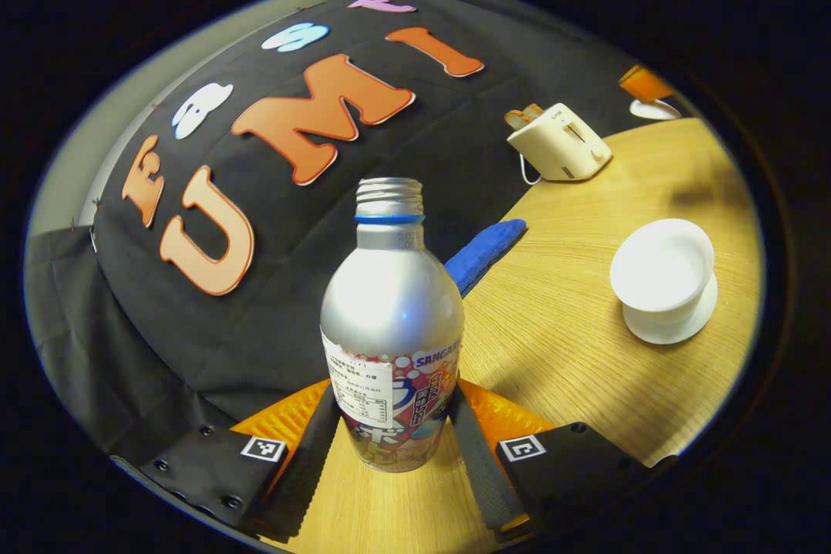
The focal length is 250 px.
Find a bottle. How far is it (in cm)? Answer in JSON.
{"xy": [390, 308], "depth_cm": 8.5}
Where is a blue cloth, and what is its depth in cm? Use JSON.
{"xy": [489, 245], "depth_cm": 42.8}
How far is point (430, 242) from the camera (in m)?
0.54
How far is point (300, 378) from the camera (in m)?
0.59
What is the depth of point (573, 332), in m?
0.18
